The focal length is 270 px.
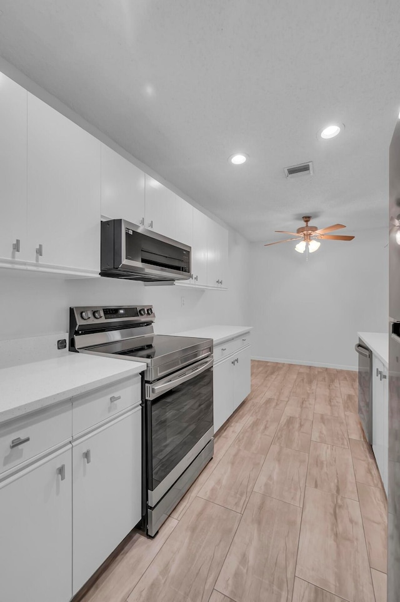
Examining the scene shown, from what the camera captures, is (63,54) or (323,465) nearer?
(63,54)

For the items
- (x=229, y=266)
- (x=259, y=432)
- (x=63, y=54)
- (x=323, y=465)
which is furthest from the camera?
(x=229, y=266)

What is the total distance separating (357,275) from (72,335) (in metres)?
4.77

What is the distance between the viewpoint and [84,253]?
1555 millimetres

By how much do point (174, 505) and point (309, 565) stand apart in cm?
77

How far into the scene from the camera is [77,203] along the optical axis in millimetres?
1515

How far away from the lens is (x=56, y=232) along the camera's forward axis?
1.40m

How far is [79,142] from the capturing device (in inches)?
59.7

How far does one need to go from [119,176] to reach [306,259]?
406 centimetres

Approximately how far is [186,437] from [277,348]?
397cm

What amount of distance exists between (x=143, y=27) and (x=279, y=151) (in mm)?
1421

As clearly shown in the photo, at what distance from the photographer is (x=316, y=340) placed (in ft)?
16.6

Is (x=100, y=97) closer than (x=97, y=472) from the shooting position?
No

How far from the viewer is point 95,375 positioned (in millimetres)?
1244

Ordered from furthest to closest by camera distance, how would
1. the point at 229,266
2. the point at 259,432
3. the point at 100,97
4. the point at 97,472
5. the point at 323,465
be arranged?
the point at 229,266 → the point at 259,432 → the point at 323,465 → the point at 100,97 → the point at 97,472

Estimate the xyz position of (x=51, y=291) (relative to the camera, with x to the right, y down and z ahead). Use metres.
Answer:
(-0.94, -0.06, 1.69)

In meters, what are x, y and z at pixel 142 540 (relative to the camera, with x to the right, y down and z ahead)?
(-0.31, 1.29, 1.43)

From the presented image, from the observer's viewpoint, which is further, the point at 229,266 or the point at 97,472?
the point at 229,266

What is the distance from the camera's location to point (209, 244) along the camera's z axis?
3037mm

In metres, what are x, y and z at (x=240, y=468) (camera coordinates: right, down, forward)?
(0.31, 1.28, 2.04)

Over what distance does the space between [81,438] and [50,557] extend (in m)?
0.41

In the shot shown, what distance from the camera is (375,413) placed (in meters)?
2.11

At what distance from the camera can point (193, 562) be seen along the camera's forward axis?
1310mm
